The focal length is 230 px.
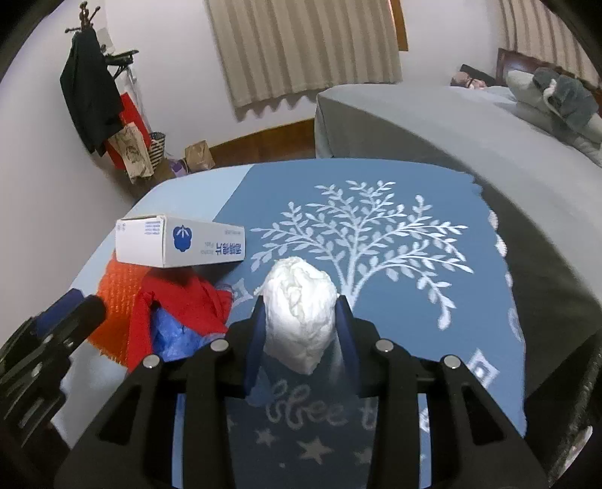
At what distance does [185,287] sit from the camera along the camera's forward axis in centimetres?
14.1

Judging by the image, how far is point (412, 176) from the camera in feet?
0.850

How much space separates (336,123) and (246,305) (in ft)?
4.177

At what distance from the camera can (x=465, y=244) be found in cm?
17.1

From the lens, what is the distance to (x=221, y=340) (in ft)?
0.259

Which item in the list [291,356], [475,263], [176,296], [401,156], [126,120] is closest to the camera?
[291,356]

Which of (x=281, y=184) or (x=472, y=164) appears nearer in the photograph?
(x=281, y=184)

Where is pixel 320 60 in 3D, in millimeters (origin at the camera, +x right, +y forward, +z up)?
(145, 1428, 1527)

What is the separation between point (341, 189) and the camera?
10.27 inches

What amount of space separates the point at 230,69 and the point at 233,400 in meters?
1.992

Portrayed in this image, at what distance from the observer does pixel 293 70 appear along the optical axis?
144.6cm

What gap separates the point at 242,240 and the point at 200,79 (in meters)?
1.940

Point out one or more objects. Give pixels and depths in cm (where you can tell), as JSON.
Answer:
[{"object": "orange foam net", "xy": [116, 296]}, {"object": "crumpled white paper ball", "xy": [298, 316], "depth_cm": 10.0}, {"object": "white carton", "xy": [176, 245], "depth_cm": 12.1}, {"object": "blue tablecloth", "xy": [395, 301], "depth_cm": 15.1}]

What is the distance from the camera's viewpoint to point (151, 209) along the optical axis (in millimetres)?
342

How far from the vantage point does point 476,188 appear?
0.222m

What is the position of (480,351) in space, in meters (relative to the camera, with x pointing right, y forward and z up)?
(0.117, 0.107, -0.069)

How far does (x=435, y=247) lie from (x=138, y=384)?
0.701ft
